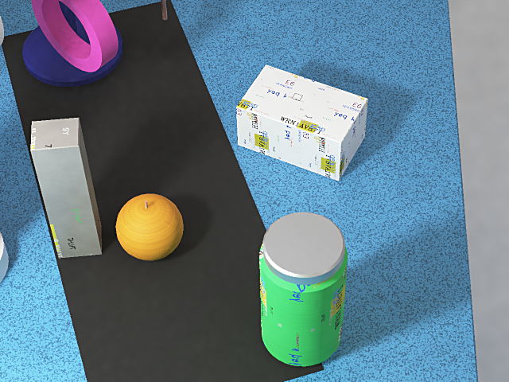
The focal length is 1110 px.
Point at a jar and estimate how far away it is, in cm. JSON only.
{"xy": [302, 288], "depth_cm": 99.0}
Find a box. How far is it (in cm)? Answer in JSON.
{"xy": [301, 122], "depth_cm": 122.0}
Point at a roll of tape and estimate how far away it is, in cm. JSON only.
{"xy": [70, 40], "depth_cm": 122.3}
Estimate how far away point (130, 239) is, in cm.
114.1
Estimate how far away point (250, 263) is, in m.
1.177
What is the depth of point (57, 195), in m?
1.107
